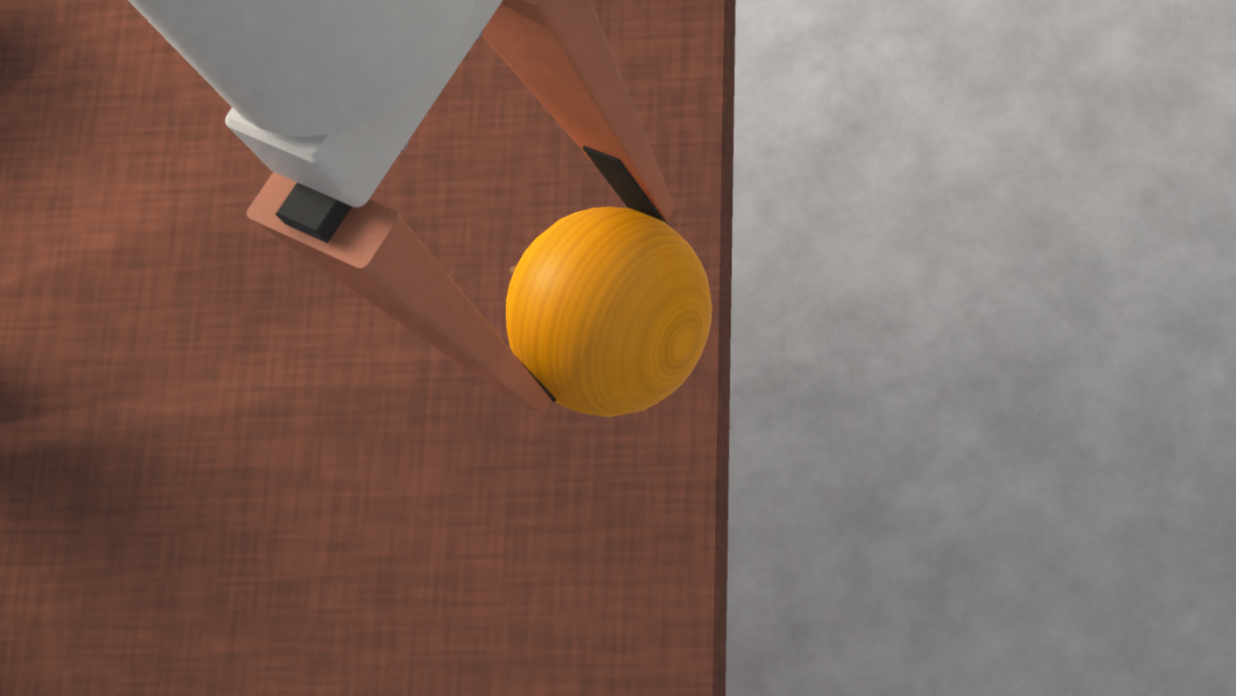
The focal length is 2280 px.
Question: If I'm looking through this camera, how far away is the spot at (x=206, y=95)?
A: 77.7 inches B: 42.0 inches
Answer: B

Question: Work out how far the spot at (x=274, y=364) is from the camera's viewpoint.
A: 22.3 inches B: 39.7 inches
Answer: B

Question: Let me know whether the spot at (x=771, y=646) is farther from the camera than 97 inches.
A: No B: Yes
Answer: A

